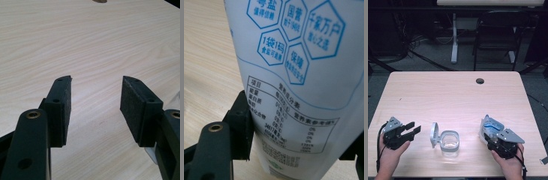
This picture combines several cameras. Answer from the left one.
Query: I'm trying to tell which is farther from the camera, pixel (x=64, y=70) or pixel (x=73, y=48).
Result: pixel (x=73, y=48)
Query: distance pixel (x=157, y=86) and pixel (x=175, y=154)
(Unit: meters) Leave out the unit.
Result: 0.236
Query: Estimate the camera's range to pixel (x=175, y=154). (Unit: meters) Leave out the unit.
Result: 0.062
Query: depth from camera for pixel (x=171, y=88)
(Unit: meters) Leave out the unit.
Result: 0.283
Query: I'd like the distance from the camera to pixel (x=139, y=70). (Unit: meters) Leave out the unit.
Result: 0.299
